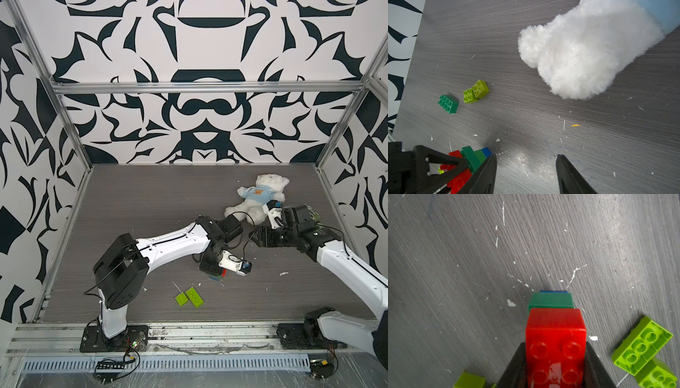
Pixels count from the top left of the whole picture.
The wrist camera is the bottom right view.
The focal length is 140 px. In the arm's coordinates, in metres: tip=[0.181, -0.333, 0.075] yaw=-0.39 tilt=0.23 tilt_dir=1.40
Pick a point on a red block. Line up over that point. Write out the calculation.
Red block: at (554, 320)
Where the gripper would land: (552, 351)
Gap right in the image ≈ 0.001 m
Gap up in the image ≈ 0.031 m
Image right, in the arm's axes = (cos(yaw), sin(yaw)) = (cos(-0.39), sin(-0.39)) = (0.925, -0.380)
Image up, in the arm's axes = (-sin(yaw), cos(yaw)) = (0.380, 0.925)
Move = gap right × image right + gap up × image up = 0.001 × (0.925, -0.380) + 0.031 × (0.380, 0.925) = (0.013, 0.028) m
Goal = tip + move = (0.181, -0.333) + (0.013, 0.028) = (0.194, -0.305) m
Length of the move = √(0.013² + 0.028²) = 0.031 m
Lined up before moving (within 0.02 m)? 0.031 ≥ 0.02, so no
